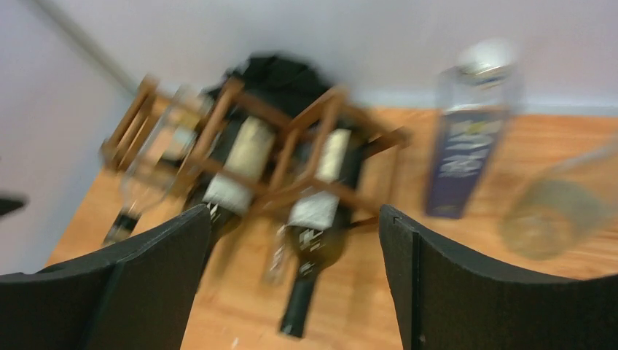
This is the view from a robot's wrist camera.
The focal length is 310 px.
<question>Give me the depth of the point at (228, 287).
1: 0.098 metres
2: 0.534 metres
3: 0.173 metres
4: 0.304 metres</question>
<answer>2</answer>
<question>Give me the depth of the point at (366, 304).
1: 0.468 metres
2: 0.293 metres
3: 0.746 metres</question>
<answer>1</answer>
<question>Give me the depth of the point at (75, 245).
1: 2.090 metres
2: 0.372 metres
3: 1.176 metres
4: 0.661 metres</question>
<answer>4</answer>
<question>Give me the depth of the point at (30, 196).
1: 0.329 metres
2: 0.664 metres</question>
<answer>2</answer>
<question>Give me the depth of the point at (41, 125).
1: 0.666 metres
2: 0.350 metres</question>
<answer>1</answer>
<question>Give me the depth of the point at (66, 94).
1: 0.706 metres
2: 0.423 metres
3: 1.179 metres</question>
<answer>1</answer>
